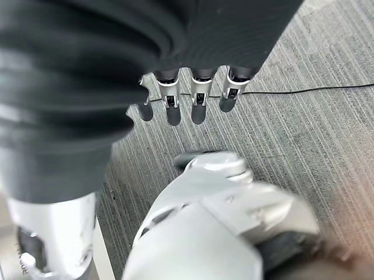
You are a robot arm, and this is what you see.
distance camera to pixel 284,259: 0.12 meters
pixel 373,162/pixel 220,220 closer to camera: pixel 220,220
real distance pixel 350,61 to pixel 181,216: 0.77 meters
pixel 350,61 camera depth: 0.58 meters
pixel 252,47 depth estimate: 0.07 meters
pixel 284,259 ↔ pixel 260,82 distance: 0.64 meters
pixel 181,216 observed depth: 0.15 meters
